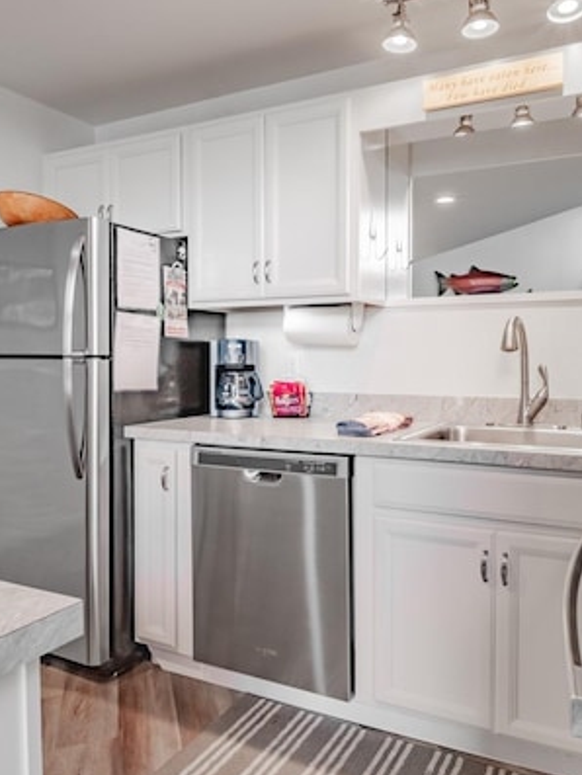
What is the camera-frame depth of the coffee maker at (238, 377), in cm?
277.0
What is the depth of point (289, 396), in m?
2.709
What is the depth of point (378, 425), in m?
2.214
